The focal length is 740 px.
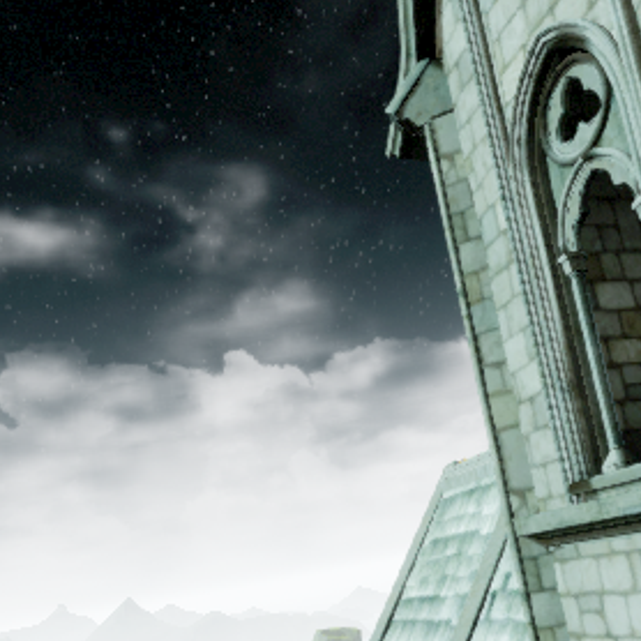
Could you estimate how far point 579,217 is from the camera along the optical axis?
7069 millimetres

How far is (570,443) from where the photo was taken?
6.77 meters

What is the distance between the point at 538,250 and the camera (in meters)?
7.39

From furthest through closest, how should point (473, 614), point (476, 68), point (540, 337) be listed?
point (473, 614)
point (476, 68)
point (540, 337)

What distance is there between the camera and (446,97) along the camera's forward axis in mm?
8972

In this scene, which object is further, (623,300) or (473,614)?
(473,614)

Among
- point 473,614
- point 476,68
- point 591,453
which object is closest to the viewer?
point 591,453

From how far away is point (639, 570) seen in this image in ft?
19.5

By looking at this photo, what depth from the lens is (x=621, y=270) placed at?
862 centimetres

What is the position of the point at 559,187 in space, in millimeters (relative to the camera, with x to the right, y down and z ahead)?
(2365, -1241, 7382)

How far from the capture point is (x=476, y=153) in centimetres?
843

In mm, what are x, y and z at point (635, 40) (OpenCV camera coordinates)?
(2494, -2134, 6053)

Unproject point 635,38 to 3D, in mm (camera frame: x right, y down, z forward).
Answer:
(2496, -2153, 6060)

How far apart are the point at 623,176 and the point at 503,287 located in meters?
1.80

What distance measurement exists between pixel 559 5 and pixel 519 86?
76 centimetres

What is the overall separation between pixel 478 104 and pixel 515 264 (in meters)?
1.92

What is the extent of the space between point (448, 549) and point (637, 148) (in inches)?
420

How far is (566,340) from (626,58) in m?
2.40

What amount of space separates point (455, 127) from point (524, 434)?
3618 millimetres

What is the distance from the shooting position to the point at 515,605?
11151 millimetres

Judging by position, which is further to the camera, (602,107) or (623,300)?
(623,300)

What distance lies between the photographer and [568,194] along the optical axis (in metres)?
7.18

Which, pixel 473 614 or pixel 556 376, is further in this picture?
pixel 473 614
